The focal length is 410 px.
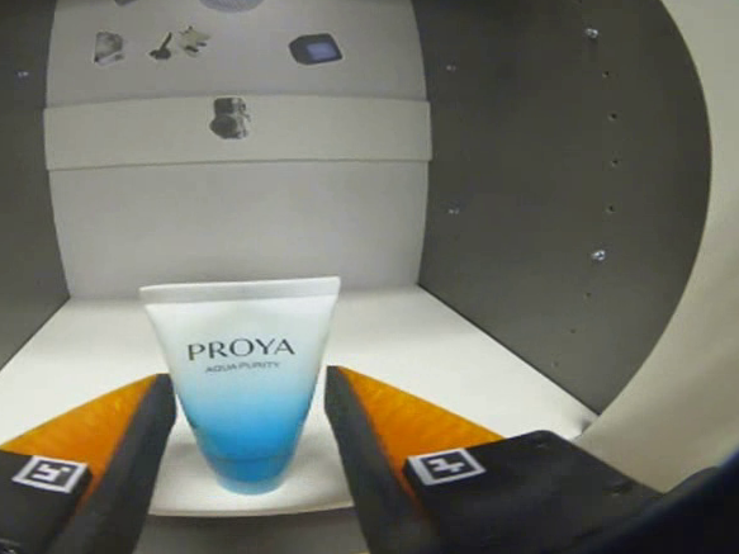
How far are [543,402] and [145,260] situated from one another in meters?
0.395

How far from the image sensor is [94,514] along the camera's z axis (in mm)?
56

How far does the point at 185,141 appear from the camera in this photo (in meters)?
0.356

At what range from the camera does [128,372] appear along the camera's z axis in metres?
0.259

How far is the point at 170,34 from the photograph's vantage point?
0.311 m

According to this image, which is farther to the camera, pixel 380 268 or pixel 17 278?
pixel 380 268

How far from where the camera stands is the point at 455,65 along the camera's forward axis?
1.123 ft

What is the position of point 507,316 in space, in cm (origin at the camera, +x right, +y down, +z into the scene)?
(11.8, 3.9, 33.7)

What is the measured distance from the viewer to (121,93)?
1.030ft

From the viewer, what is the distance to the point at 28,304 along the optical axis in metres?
0.265

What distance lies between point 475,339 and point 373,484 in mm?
290

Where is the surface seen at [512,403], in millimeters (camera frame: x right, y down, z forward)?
(107, 102, 273)

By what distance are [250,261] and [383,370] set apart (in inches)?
8.12

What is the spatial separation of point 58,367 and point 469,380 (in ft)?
1.009

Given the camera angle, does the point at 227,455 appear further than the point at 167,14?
No

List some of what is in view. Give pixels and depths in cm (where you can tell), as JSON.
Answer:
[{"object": "shelf", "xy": [322, 135]}, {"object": "white cabinet floor", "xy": [440, 347], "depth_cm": 35.0}, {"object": "pale back panel", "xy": [237, 222], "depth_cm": 40.7}]

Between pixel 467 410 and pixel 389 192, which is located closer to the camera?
pixel 467 410

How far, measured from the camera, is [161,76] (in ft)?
1.066
